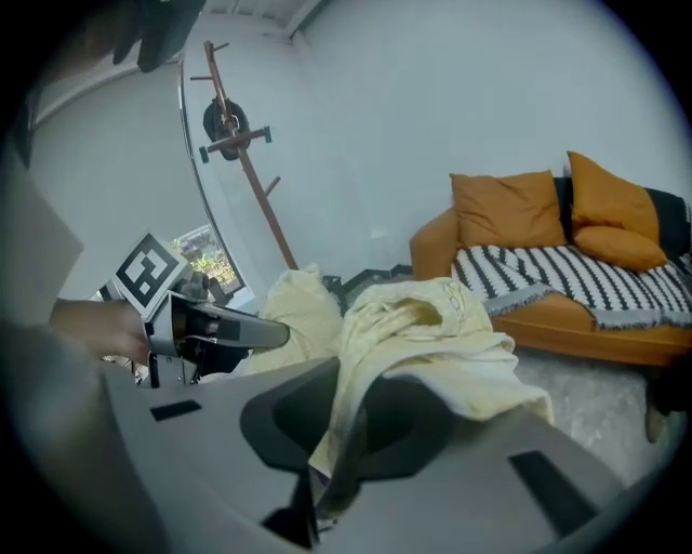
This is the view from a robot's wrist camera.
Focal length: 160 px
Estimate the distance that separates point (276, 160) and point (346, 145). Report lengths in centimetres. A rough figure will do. ~56 centimetres
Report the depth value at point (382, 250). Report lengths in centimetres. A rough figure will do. Estimated at 136 centimetres.
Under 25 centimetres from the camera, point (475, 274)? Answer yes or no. no
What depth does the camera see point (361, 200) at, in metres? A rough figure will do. The depth is 1.26 metres.
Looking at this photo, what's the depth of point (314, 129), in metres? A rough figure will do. 1.02 metres or so.
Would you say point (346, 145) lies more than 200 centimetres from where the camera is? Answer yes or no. no
